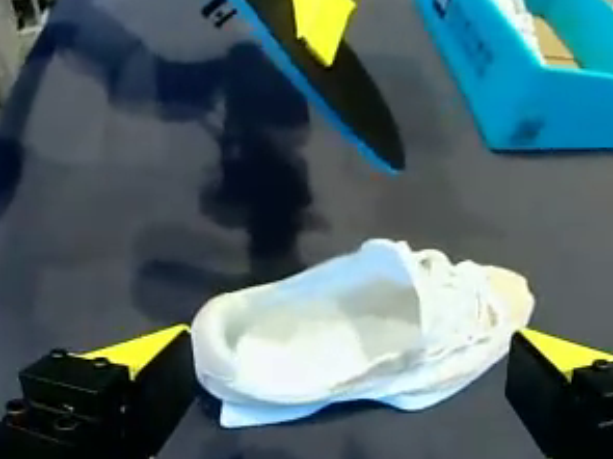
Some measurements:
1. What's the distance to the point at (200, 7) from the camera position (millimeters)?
620
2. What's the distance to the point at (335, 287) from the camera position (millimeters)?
305
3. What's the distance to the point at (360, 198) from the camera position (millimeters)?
453
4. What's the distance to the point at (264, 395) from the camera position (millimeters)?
261
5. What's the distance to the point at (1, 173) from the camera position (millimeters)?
423
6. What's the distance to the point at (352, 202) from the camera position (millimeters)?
450
